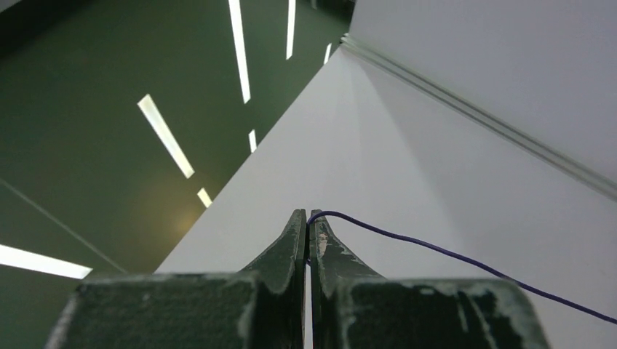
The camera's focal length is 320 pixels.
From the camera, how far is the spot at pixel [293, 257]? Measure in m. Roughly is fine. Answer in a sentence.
It's about 0.09 m away.
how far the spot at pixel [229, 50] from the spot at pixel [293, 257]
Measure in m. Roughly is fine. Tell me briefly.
Straight line: 2.50 m.
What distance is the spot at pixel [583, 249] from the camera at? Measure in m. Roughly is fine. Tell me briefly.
About 0.75 m from the camera.
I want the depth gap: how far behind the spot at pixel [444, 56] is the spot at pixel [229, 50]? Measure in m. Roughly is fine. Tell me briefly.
Just about 1.53 m.
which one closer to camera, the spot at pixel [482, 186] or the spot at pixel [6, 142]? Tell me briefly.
The spot at pixel [482, 186], it seems.
